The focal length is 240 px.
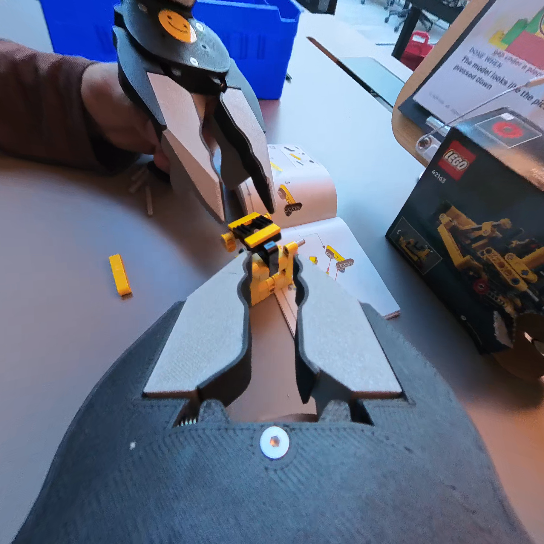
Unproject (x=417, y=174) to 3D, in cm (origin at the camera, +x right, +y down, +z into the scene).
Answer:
(20.2, -13.5, 33.6)

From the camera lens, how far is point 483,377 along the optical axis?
194mm

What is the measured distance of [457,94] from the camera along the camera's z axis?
0.23m

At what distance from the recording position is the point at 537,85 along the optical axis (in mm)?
193

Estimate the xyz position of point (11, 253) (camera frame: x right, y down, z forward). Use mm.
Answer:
(-216, -15, 202)

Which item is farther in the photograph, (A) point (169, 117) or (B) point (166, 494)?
(A) point (169, 117)

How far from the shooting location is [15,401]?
150mm

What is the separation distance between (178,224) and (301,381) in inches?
8.25

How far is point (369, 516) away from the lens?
0.04 meters

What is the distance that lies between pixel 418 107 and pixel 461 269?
0.18 meters

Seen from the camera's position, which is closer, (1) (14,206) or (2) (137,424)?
(2) (137,424)

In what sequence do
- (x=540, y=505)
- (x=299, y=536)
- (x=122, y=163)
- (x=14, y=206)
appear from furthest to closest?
(x=122, y=163), (x=14, y=206), (x=540, y=505), (x=299, y=536)

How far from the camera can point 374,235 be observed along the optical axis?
26.4 centimetres

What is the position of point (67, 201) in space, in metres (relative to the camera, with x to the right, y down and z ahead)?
(-0.199, -0.069, 0.237)

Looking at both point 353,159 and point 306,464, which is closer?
point 306,464

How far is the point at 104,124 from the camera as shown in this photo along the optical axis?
0.741 feet

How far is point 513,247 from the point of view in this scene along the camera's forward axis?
0.502ft

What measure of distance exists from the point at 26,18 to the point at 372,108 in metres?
0.63

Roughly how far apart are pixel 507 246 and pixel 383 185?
0.18m

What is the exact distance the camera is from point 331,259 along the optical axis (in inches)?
9.30

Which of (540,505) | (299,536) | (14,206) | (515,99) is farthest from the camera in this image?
(14,206)

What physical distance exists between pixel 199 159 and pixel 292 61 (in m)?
0.48

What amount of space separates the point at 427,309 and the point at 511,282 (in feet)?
0.23
